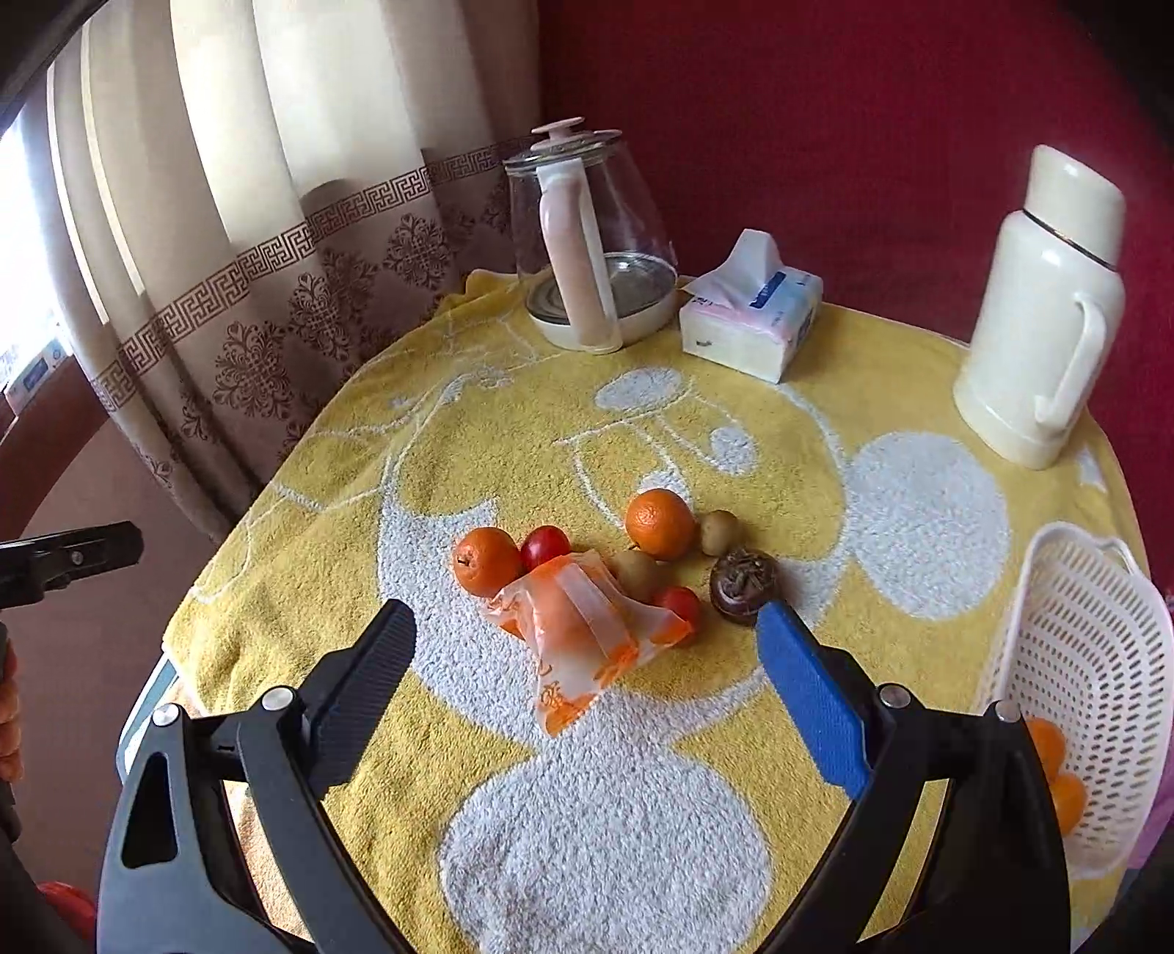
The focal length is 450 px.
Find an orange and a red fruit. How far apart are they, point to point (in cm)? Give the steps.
Orange: pixel (658, 521), depth ~ 23.0 cm
Red fruit: pixel (548, 541), depth ~ 24.6 cm
Offset across the image ~ 5.9 cm
Depth offset = 24.6 - 23.0 = 1.6 cm
Straight-line distance = sqrt(offset across the image**2 + depth offset**2) = sqrt(5.9**2 + 1.6**2) = 6.1 cm
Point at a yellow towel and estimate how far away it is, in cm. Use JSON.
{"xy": [679, 816], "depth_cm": 15.9}
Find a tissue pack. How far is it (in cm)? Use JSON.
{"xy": [748, 316], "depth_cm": 31.5}
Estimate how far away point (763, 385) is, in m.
0.331
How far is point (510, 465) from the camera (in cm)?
31.9
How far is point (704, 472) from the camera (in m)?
0.279
